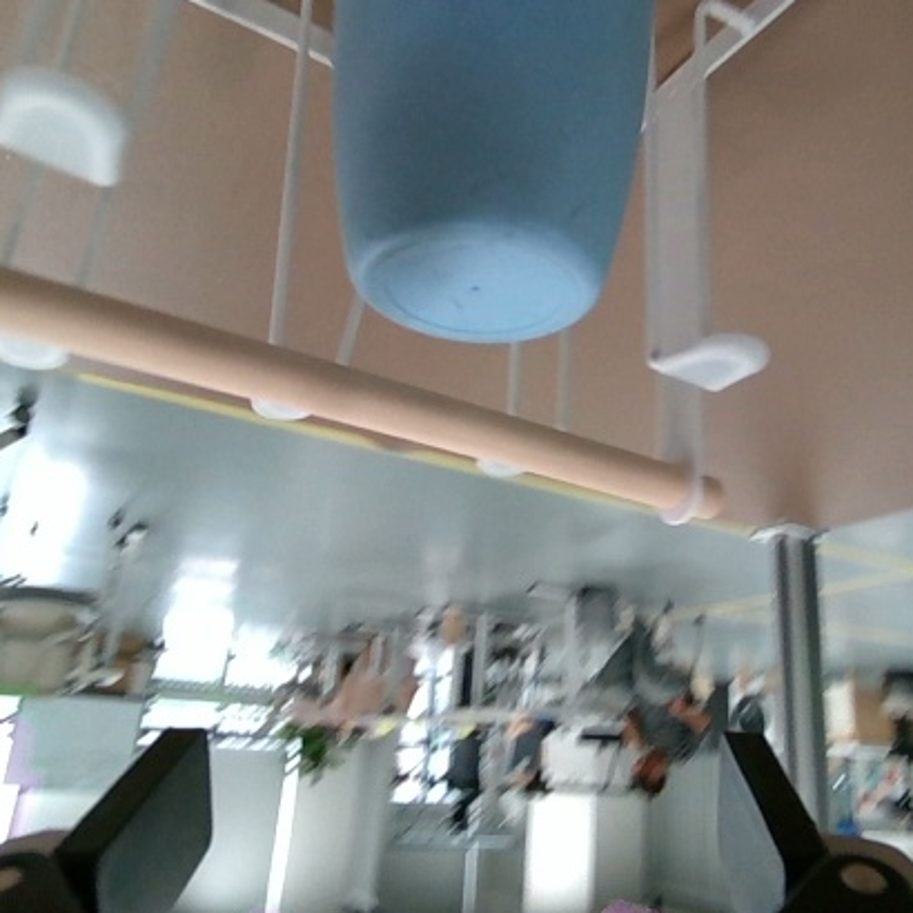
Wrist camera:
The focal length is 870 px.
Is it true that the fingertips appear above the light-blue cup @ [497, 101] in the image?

No.

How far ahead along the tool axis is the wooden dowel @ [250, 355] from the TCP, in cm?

3.8

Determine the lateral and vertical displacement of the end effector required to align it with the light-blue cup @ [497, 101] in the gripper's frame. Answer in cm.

right 0.5, up 12.6

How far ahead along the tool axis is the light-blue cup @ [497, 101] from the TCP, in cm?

2.5

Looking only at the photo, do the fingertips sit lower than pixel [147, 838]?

No.

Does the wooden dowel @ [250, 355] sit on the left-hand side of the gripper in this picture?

Yes.

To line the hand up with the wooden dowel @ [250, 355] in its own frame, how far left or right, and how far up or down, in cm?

left 5.2, up 7.4

